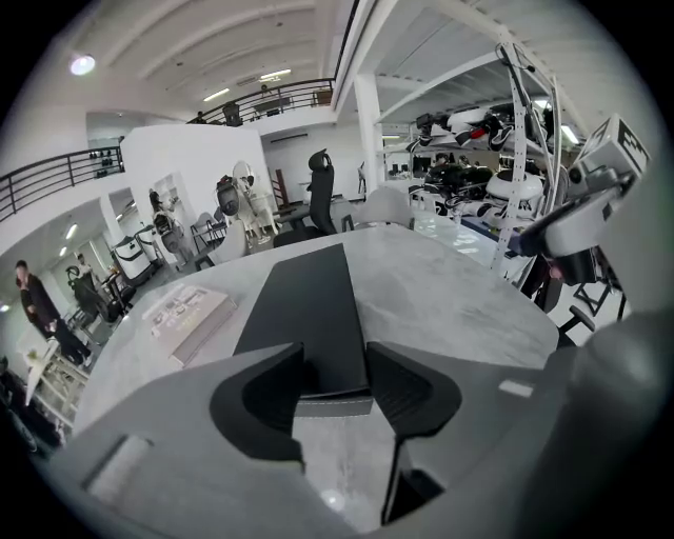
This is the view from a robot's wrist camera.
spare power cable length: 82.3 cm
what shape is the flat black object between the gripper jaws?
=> rectangular
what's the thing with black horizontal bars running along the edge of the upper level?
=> a railing
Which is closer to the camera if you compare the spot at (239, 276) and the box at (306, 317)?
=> box at (306, 317)
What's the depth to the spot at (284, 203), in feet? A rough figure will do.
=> 15
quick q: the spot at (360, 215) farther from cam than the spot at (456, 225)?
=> no
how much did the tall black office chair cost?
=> The photo doesn't show what the chair cost, so I can't tell.
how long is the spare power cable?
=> The spare power cable is 82.3 cm long.
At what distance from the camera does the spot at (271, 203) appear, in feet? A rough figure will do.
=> 10
